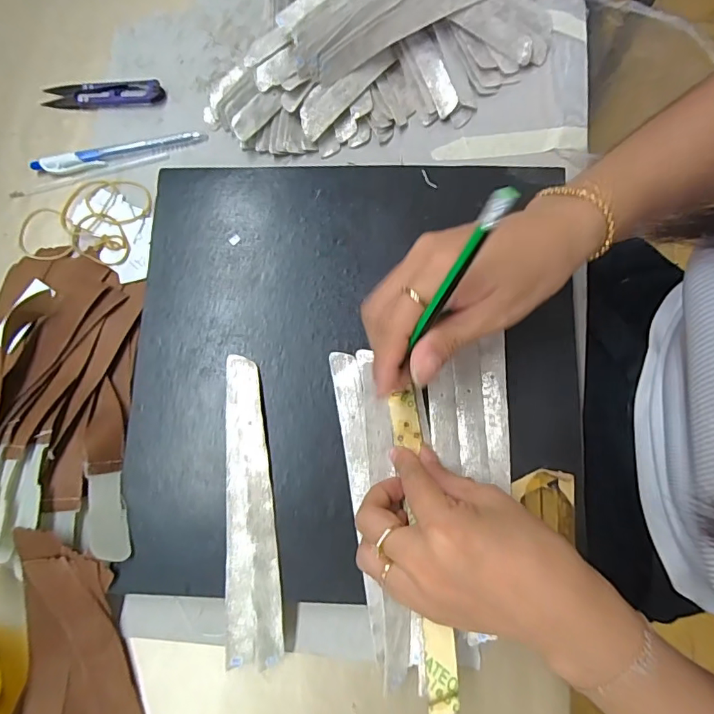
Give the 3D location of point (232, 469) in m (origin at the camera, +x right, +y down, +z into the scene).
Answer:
(-0.082, 0.074, 0.311)

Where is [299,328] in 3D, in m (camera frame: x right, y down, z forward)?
(-0.040, -0.020, 0.332)

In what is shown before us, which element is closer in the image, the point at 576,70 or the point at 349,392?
the point at 349,392

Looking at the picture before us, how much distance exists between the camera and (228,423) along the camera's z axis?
12.42 inches

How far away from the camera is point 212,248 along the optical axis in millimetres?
342

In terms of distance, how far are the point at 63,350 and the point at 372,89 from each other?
0.304 m

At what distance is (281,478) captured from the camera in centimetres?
31.0

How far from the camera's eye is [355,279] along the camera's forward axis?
0.338 meters

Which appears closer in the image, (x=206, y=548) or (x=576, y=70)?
(x=206, y=548)

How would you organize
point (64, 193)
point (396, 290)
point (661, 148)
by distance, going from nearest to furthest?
point (396, 290)
point (661, 148)
point (64, 193)

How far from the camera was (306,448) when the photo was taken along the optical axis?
0.315m

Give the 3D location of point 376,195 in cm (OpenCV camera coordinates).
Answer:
(1.4, -11.9, 34.9)

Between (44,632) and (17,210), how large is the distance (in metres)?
0.309

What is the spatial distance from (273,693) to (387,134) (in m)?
0.414

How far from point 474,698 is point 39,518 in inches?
11.82

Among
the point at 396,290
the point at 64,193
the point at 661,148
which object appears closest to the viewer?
the point at 396,290

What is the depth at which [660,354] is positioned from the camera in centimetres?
32.2

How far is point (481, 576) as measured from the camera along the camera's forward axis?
22.9 centimetres

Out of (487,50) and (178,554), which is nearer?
(178,554)

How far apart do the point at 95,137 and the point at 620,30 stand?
1.620 ft

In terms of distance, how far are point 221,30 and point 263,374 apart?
30.5cm

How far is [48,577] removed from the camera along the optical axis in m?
0.296

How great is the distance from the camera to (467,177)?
1.146 ft
